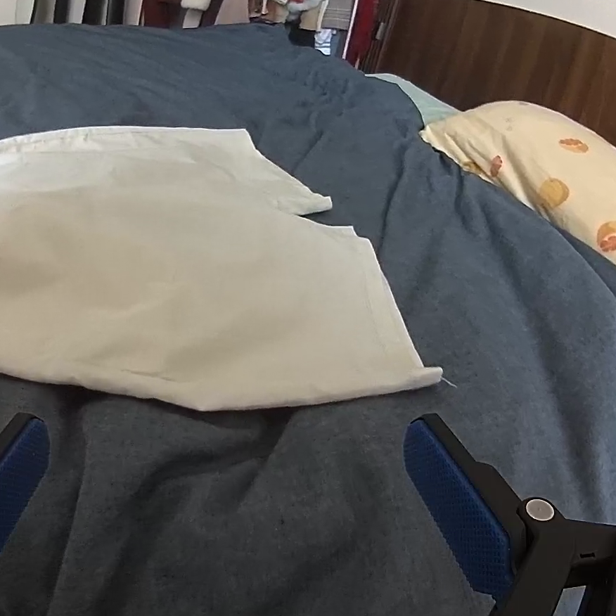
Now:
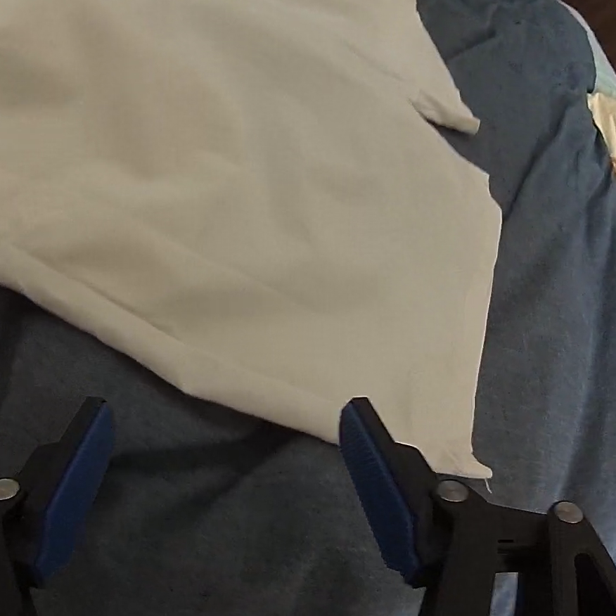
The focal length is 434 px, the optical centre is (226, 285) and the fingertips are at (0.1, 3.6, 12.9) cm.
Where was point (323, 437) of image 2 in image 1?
[307, 404]
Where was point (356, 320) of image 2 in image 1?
[295, 336]
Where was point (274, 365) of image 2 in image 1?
[253, 376]
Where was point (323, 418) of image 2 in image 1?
[301, 393]
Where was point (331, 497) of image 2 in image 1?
[329, 432]
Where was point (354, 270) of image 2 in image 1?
[279, 311]
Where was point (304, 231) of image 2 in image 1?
[235, 301]
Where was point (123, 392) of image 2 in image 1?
[162, 421]
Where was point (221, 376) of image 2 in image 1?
[222, 393]
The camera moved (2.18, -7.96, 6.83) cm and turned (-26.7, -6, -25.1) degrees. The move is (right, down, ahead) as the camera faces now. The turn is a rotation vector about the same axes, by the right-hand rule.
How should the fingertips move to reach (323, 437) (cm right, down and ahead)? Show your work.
Match in image 1: (307, 404)
Lens distortion: small
With the camera's turn undone = (307, 404) rotated by (26.7, 6, 25.1) degrees = (337, 237)
Shift in y = 237 - 437 = -200 px
Pixels from centre = 237 - 285 = -48 px
Depth = (focal length · move down - pixels from centre · move ahead) / shift = (434 · (-7.96) - (-48) · 6.83) / (-200) = (-3454.64 - (-327.84)) / (-200) = -3126.8 / (-200) = 15.6 cm
Right of the camera ≈ 3.7 cm
Down from the camera ≈ 5.8 cm
Offset = (right, down, depth) - fingertips = (3.7, 5.8, 15.6) - (0.1, 3.6, 12.9) = (3.6, 2.2, 2.7) cm
Would the fingertips close on that exact spot? no
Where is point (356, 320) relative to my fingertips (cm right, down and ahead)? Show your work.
Match in image 1: (295, 336)
Lens distortion: small
With the camera's turn undone = (295, 336) rotated by (26.7, 6, 25.1) degrees = (361, 170)
Shift in y = 170 - 320 = -150 px
Pixels from centre = 170 - 285 = -115 px
Depth = (focal length · move down - pixels from centre · move ahead) / shift = (434 · (-7.96) - (-115) · 6.83) / (-150) = (-3454.64 - (-785.45)) / (-150) = -2669.19 / (-150) = 17.8 cm
Right of the camera ≈ 5.5 cm
Down from the camera ≈ 1.5 cm
Offset = (right, down, depth) - fingertips = (5.5, 1.5, 17.8) - (0.1, 3.6, 12.9) = (5.4, -2.1, 4.9) cm
Would the fingertips close on that exact spot? no
